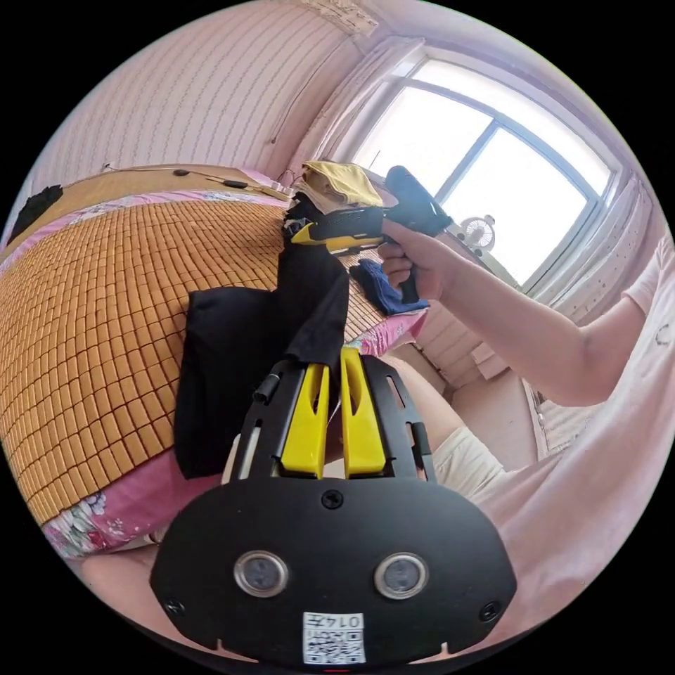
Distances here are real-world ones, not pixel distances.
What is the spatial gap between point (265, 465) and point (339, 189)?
66.3cm

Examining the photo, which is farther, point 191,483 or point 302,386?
point 191,483

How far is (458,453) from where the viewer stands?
26.5cm

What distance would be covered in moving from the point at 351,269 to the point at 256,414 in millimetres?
751

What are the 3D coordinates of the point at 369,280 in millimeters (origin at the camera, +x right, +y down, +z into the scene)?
(116, -249, 735)

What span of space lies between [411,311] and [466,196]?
1329 millimetres

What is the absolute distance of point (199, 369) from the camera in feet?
0.84

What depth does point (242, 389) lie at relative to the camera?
0.27 meters

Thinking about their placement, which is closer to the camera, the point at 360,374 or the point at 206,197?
the point at 360,374

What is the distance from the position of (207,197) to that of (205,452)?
1.04 metres

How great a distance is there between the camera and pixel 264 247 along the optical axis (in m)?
0.57

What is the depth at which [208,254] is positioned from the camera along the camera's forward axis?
430mm

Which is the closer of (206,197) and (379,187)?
(206,197)

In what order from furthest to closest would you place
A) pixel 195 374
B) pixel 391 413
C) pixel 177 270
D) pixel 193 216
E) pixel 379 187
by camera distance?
pixel 379 187, pixel 193 216, pixel 177 270, pixel 195 374, pixel 391 413

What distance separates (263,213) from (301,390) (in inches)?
38.37

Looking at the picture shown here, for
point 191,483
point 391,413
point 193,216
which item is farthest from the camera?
point 193,216

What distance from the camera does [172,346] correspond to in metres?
0.26

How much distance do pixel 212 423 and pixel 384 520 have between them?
0.27m

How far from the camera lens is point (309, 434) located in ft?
0.23

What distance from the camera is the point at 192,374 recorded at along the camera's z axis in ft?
0.81

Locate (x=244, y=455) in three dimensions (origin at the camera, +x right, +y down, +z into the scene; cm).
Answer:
(-3.5, 4.1, 6.1)

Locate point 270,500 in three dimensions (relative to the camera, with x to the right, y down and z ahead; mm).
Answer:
(-20, 44, 44)

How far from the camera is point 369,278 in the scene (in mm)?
736
